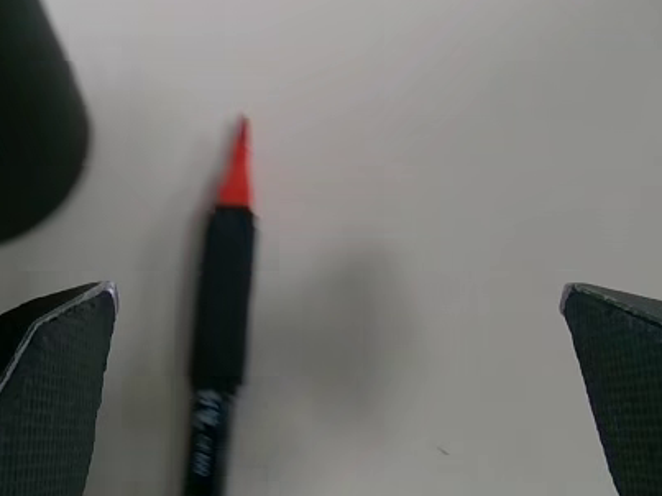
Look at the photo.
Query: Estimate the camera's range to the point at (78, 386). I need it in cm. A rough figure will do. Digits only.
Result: 8
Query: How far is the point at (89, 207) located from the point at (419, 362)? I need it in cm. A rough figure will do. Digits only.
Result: 9
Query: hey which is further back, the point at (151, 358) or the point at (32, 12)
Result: point at (151, 358)
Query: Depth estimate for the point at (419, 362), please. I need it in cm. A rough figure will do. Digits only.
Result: 15
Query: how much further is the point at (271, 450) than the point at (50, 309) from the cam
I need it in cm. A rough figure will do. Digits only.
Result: 7
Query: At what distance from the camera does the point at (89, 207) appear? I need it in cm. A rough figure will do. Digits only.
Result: 17
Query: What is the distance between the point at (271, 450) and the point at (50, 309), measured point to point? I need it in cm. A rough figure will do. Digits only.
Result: 8
